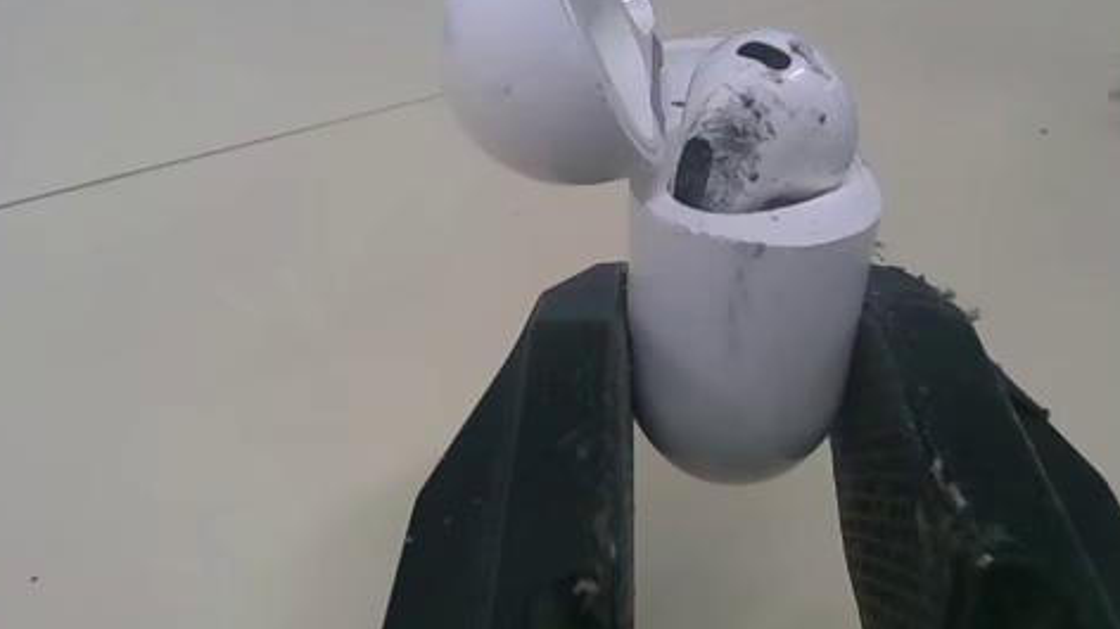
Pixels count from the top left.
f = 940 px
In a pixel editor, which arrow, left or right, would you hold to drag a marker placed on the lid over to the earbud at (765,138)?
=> Right
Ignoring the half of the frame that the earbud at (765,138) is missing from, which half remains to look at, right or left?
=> Right
